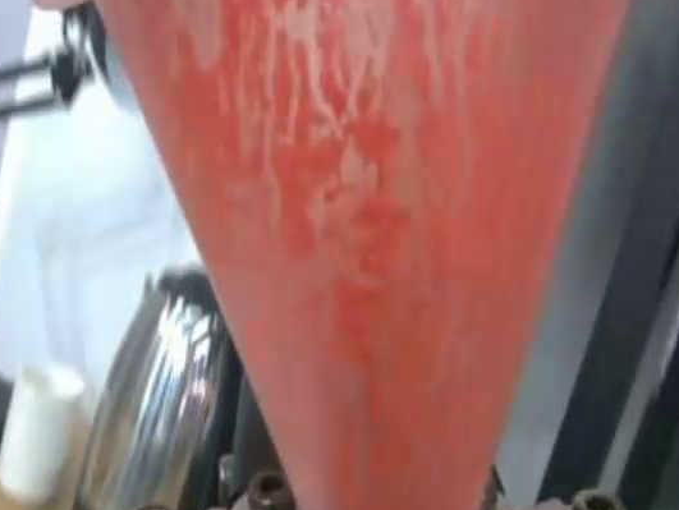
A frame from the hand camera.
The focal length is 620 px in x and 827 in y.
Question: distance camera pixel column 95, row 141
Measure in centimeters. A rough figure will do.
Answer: 87 centimeters

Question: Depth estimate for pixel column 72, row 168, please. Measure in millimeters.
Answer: 901 millimeters

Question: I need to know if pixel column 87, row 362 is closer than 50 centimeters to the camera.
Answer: No

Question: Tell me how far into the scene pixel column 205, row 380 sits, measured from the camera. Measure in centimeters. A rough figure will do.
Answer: 57 centimeters

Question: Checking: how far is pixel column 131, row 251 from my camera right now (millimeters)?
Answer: 807 millimeters

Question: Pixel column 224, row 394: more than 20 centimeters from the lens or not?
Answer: Yes

